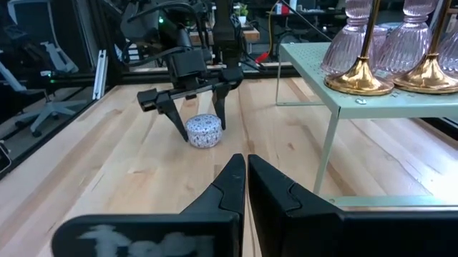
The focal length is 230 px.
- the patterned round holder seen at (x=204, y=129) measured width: 5.6 centimeters
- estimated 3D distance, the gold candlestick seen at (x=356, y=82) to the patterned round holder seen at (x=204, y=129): 22.1 centimeters
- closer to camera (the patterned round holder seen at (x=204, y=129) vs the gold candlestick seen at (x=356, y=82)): The gold candlestick
